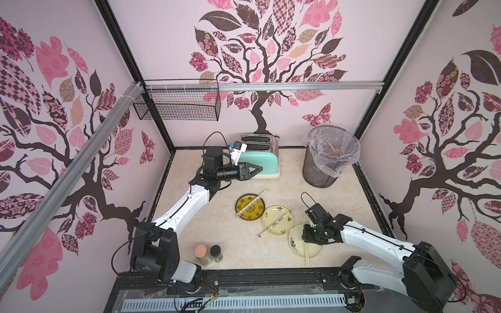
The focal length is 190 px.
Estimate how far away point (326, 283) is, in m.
0.745
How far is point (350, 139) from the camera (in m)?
0.928
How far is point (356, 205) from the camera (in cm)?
98.0
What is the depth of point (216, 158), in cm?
63.0
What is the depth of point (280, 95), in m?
1.016
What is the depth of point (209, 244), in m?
0.853
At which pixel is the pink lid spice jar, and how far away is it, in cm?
(201, 251), 72.9 cm
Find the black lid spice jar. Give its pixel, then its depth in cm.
(215, 251), 73.3 cm
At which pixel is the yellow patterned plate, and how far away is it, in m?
(255, 212), 0.950 m
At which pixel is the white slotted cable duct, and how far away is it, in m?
(335, 299), 0.720 m
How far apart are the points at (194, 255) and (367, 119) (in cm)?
112.5
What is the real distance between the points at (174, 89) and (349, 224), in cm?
94.7
